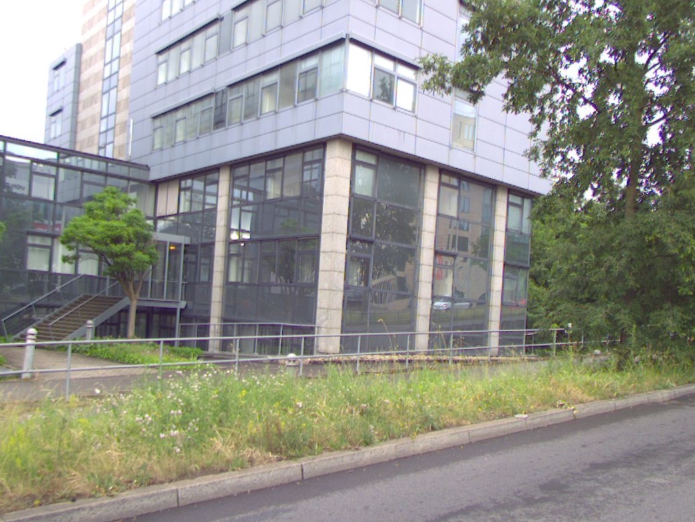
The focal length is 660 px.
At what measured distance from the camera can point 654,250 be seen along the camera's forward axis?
13.3 meters

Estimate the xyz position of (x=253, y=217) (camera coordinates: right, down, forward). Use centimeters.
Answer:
(-401, -180, 2813)

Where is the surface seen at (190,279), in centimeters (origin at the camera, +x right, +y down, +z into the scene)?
(-777, 84, 3194)

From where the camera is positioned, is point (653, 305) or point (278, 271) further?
point (278, 271)

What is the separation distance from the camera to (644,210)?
13660 mm

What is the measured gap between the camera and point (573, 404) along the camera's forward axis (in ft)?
29.3

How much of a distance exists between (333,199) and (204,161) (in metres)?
9.13

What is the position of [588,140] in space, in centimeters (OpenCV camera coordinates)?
(459, -221, 1331)

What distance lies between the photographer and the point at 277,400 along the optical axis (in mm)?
7639

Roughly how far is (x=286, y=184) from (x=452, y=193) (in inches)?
287

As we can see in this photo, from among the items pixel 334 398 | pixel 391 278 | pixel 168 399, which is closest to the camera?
pixel 168 399

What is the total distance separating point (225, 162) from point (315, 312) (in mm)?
9194

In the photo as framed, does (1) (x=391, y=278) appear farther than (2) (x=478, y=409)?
Yes

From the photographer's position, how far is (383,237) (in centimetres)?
2607

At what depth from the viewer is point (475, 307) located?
98.4 ft

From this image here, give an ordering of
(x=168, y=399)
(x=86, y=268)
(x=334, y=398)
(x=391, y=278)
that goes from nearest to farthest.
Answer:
(x=168, y=399) < (x=334, y=398) < (x=391, y=278) < (x=86, y=268)

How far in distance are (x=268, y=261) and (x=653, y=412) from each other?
22890 mm

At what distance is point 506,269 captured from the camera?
3155 cm

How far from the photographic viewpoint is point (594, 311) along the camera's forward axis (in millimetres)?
13080

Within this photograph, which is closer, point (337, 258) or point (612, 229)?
point (612, 229)

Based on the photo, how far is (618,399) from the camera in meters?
9.75

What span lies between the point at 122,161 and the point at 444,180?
16.7m

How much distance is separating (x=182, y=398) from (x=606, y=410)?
6.15 m
